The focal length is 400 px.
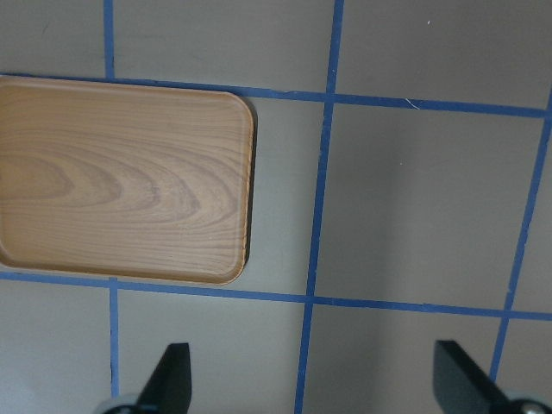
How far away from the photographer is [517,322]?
49.4cm

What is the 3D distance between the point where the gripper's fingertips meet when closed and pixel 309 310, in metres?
0.345

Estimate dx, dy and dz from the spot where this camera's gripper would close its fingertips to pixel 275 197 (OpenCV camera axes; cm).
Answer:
(-1.6, -7.1, 30.7)

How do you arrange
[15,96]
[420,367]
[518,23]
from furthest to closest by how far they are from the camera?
[420,367] > [15,96] > [518,23]

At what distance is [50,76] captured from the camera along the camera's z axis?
44.3 centimetres

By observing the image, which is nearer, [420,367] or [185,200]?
[185,200]

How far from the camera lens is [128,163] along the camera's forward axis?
18.16 inches

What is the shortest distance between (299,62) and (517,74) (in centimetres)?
23.5

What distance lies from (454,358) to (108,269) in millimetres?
449

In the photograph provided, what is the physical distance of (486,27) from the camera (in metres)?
0.421

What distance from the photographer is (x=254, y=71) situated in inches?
17.21

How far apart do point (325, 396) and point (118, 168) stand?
0.387m

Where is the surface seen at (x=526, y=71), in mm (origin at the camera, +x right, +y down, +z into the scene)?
(268, -148, 430)

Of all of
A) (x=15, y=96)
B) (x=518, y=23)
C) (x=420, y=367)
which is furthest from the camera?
(x=420, y=367)

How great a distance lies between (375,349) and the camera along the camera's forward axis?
507 mm

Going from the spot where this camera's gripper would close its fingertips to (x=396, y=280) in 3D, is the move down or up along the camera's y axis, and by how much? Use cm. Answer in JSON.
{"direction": "down", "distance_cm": 3.0}

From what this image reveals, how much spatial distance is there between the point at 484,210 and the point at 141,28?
43.4 cm

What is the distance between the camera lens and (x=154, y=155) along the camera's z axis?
0.458 m

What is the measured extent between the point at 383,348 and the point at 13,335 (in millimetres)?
476

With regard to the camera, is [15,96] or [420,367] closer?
[15,96]

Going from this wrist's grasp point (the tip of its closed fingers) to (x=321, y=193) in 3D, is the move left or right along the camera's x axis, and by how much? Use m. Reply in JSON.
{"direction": "right", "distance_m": 0.038}

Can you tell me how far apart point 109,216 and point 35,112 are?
0.463ft

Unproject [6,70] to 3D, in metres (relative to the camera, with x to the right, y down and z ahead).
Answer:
(-0.302, -0.154, 0.443)

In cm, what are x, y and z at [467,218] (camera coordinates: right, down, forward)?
(22.0, 1.2, 46.7)

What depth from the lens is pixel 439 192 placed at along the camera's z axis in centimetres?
46.1

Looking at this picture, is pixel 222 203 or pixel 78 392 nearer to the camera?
pixel 222 203

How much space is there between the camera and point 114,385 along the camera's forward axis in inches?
20.79
